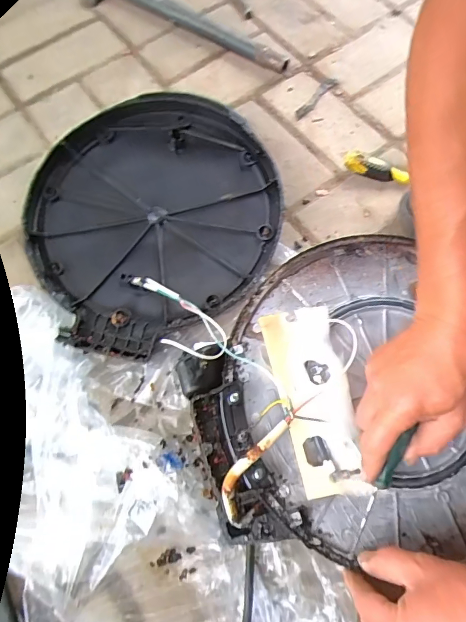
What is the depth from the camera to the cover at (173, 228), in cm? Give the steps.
Edges: (148, 93), (148, 357)
Actual size parallel to the image plane ≈ 32.9 cm
Size in the image = 357 - 93 = 264 px
Focal length ≈ 390 px
Depth = focal length · actual size / size in the image = 390 · 32.9 / 264 = 48.6 cm
